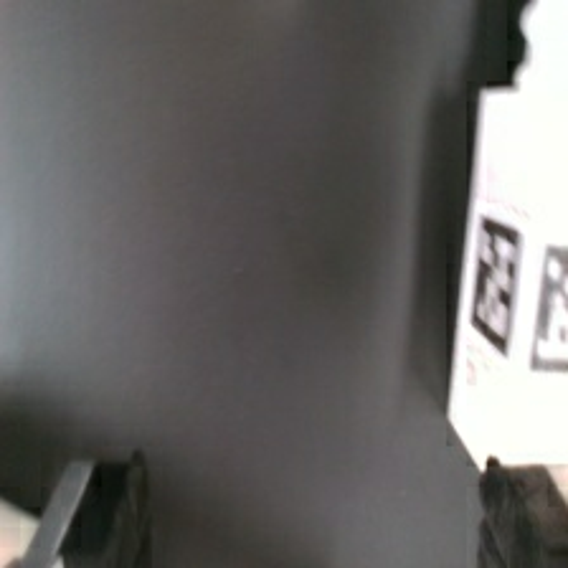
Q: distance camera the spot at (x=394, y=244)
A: 5.1 inches.
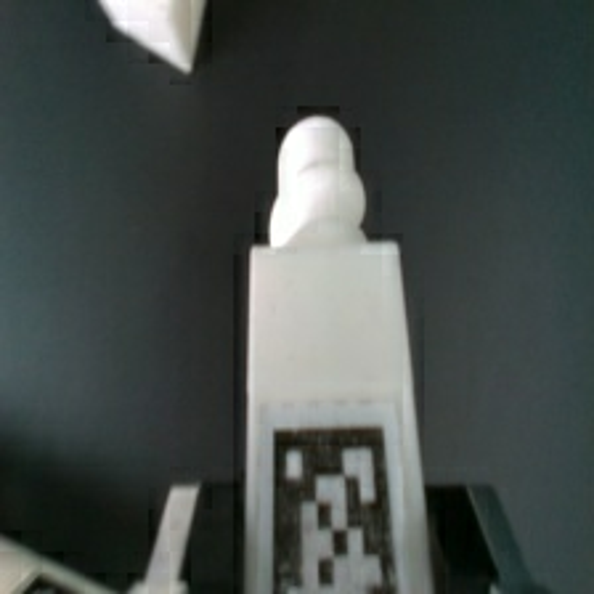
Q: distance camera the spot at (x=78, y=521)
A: 6.0 inches.
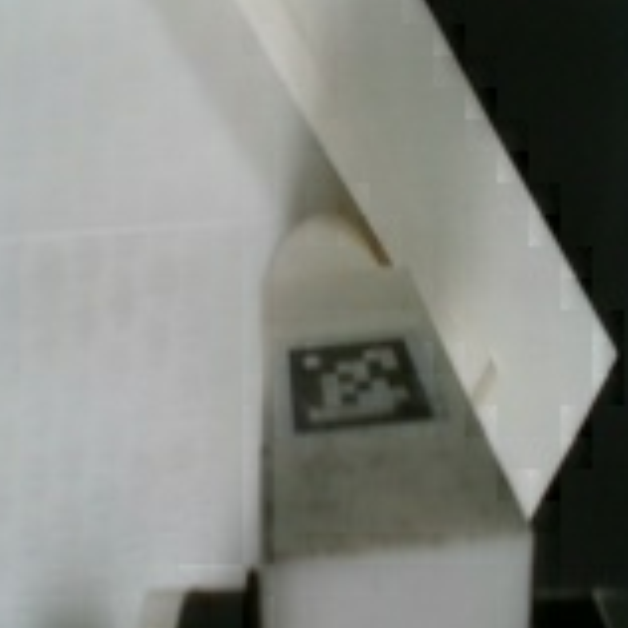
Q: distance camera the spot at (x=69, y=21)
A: 5.9 inches.
